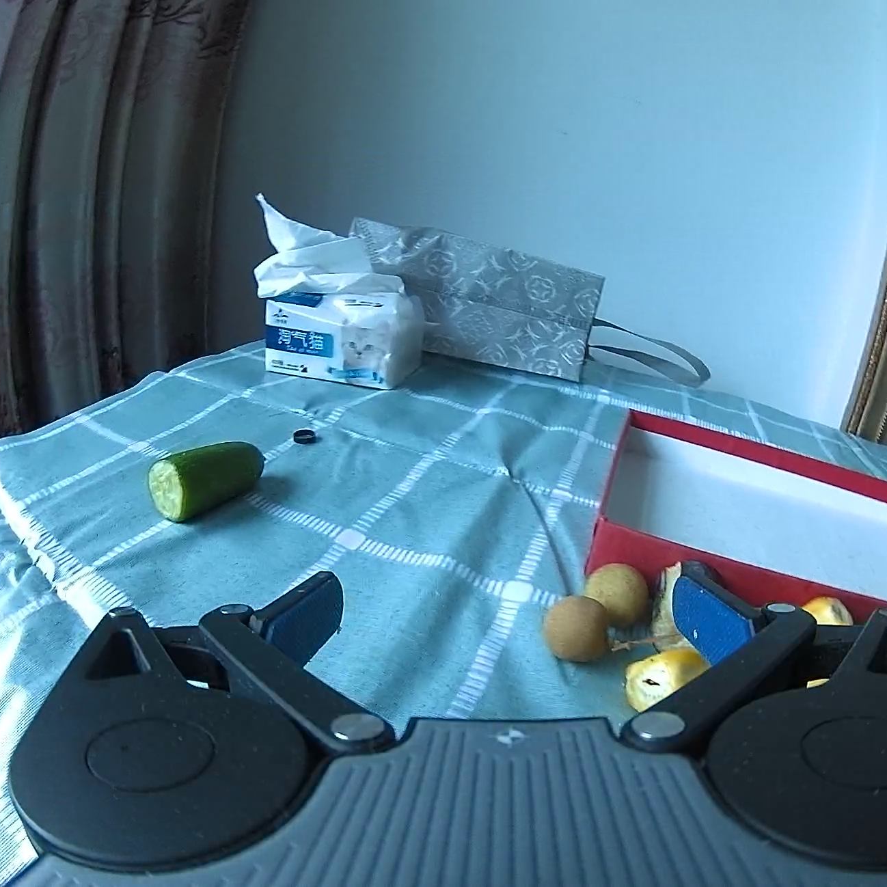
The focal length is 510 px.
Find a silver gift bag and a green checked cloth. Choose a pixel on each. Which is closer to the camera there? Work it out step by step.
Silver gift bag: pixel (497, 305), depth ≈ 52.6 cm
Green checked cloth: pixel (447, 496), depth ≈ 29.6 cm
Depths: 29.6 < 52.6
Answer: green checked cloth
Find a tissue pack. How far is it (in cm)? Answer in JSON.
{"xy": [352, 339], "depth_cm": 41.5}
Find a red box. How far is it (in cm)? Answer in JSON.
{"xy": [789, 527], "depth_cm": 32.1}
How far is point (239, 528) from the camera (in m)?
0.23
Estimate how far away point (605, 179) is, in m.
0.71
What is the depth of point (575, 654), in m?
0.18
